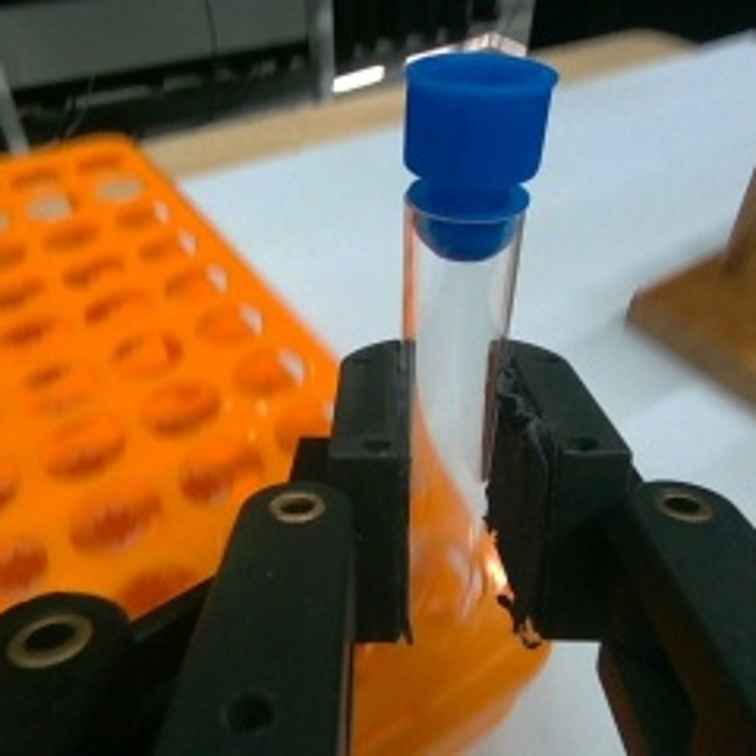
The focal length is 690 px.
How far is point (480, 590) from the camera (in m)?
0.099
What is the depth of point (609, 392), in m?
0.235
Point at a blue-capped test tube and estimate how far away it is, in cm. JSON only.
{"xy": [480, 92], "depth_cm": 5.8}
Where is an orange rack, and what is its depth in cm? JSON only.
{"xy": [39, 379], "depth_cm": 16.5}
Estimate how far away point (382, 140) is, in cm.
37.9
